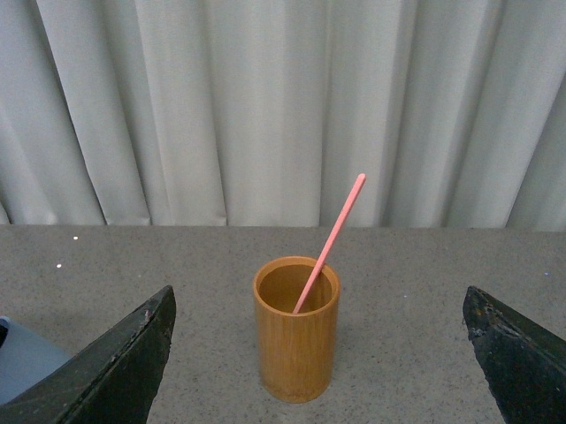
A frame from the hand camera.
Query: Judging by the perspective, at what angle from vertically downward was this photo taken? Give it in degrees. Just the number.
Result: 59
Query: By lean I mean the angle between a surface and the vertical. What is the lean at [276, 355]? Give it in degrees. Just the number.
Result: 0
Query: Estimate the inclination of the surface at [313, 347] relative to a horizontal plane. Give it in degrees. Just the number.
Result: 89
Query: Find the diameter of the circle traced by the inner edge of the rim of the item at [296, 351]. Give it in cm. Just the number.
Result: 7
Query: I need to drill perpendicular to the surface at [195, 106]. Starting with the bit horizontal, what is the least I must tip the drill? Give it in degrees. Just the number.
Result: 0
